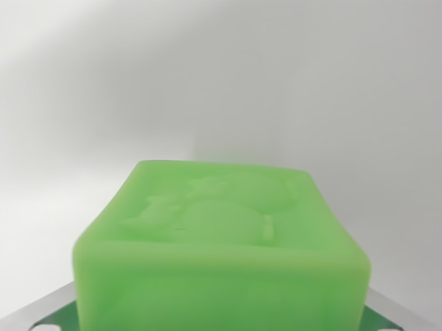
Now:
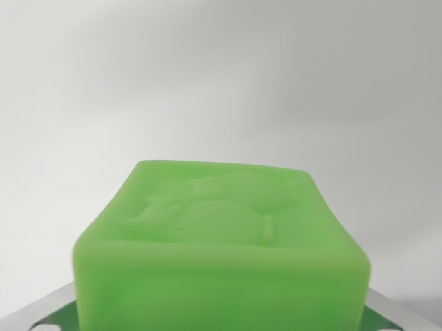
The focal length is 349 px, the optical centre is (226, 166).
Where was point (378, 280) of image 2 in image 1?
out of view
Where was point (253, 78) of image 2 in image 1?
[262, 84]
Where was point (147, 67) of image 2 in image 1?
[97, 66]
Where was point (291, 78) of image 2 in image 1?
[321, 84]
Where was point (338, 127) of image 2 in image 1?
[392, 157]
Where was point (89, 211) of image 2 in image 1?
[20, 278]
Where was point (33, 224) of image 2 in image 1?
out of view
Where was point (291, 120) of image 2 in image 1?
[320, 147]
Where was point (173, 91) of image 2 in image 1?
[138, 104]
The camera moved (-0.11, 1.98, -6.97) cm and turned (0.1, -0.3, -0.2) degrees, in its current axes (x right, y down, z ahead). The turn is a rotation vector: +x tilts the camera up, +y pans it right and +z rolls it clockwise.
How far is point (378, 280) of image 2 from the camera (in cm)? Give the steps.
Same point in image 1: out of view, so can't triangulate
Estimated depth ≈ 23.3 cm
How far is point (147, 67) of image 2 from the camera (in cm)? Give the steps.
Same point in image 1: (97, 66)
Lens distortion: small
With the camera's turn undone = (97, 66) rotated by (-0.1, 0.3, 0.2) degrees = (99, 66)
Shift in x = 99 − 147 = -48 px
Pixels from centre = 99 − 226 = -127 px
Depth = (focal length × move right − pixels from centre × move ahead) / shift = (349 × (-0.11) − (-127) × (-6.97)) / (-48) = (-38.39 − 885.19) / (-48) = -923.58 / (-48) = 19.2 cm
